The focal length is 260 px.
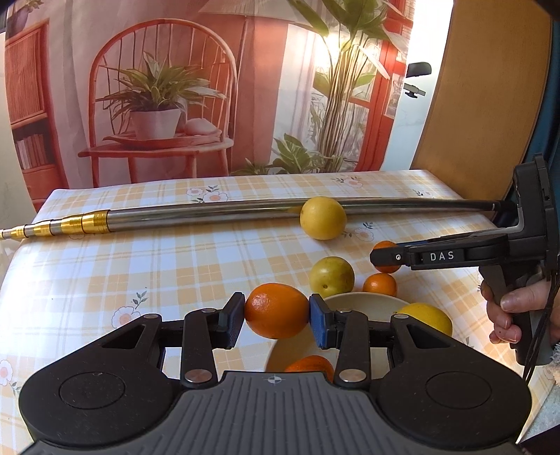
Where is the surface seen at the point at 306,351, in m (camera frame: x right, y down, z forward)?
(0.026, 0.097, 0.209)

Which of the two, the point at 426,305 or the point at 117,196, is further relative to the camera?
the point at 117,196

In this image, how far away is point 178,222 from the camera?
31.8 cm

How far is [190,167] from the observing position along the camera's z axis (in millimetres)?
707

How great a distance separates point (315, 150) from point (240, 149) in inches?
8.74

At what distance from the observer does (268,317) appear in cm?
12.7

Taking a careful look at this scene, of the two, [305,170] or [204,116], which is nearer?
[204,116]

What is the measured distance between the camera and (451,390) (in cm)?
4.6

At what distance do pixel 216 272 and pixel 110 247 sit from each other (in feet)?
0.47

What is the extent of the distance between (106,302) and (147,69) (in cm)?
57.3

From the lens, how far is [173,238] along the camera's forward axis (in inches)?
12.18

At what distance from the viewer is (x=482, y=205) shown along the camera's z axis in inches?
18.87

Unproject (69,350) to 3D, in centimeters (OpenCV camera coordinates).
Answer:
(-19.5, 10.7, 17.2)

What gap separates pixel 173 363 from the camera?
193 mm

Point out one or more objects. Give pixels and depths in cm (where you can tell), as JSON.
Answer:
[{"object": "orange", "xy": [277, 310], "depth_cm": 12.8}, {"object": "pale bowl", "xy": [364, 301], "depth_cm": 24.2}, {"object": "yellow fruit", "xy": [429, 317]}]

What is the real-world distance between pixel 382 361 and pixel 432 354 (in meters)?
0.17

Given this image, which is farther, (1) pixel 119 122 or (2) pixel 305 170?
(2) pixel 305 170

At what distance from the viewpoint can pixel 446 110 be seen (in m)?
0.54
